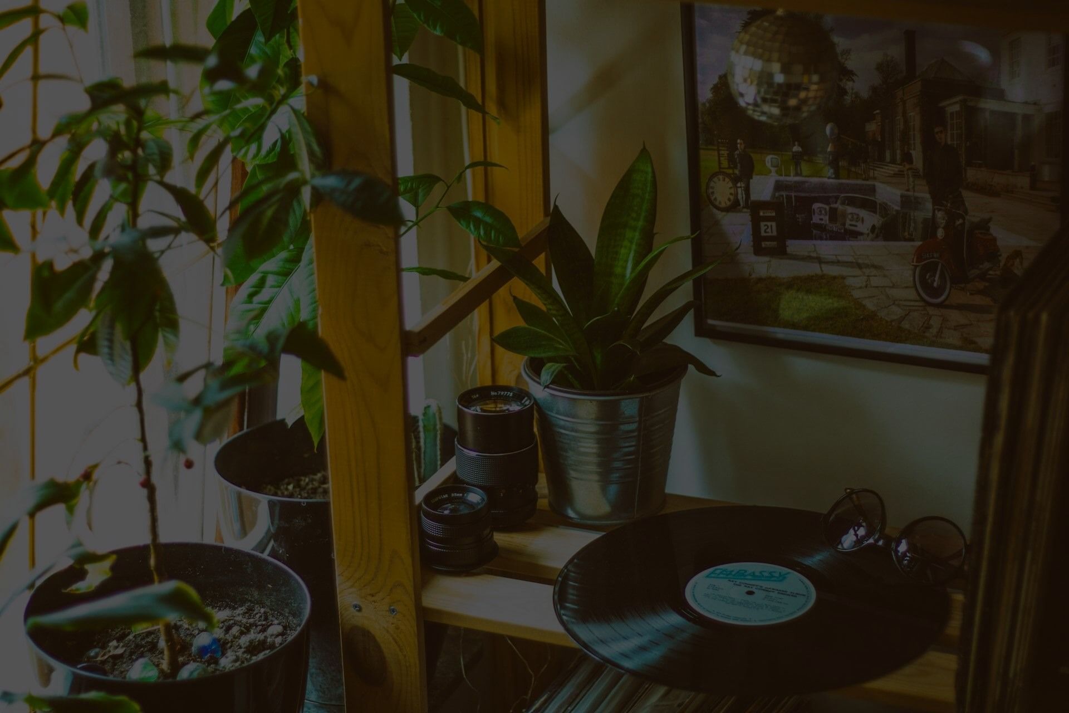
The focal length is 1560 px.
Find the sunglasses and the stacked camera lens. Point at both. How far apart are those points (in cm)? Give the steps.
Sunglasses: at (908, 548), depth ≈ 122.6 cm
Stacked camera lens: at (499, 450), depth ≈ 131.0 cm
Difference in the image plane ≈ 33.1 cm
Depth difference = 131.0 - 122.6 = 8.4 cm
Distance = √(difference in the image plane² + depth difference²) = √(33.1² + 8.4²) = 34.1 cm
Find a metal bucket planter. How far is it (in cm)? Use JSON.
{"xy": [606, 447], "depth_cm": 130.5}
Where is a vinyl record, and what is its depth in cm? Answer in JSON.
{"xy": [743, 603], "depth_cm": 119.3}
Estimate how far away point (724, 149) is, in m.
1.406
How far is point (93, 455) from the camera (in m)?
1.247
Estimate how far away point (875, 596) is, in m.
1.191
